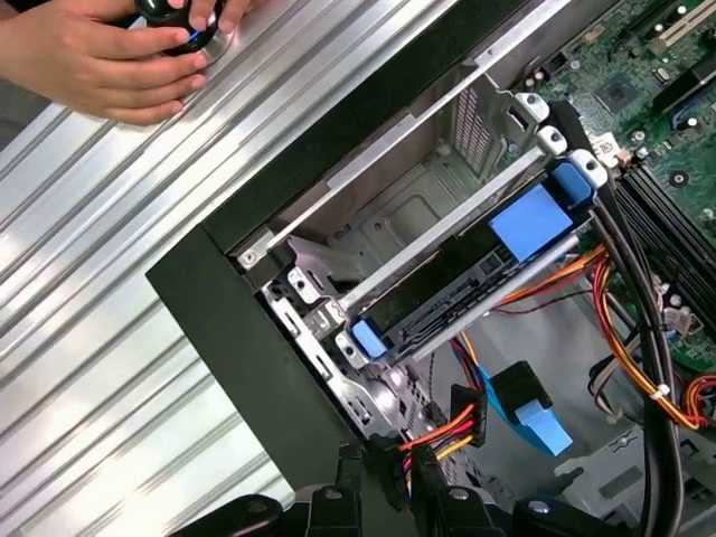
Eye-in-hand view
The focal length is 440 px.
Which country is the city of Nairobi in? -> Kenya
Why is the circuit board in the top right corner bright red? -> The circuit board in the top right corner is green, not red.
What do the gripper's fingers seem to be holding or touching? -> A black connector with coloured wires
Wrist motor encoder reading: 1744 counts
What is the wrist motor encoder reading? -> The wrist motor encoder reads 1744 counts.
Which of the two, the disk located at column 448, row 300 or point column 653, row 295, is further from the camera? -> point column 653, row 295
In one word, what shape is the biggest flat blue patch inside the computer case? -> Rectangular
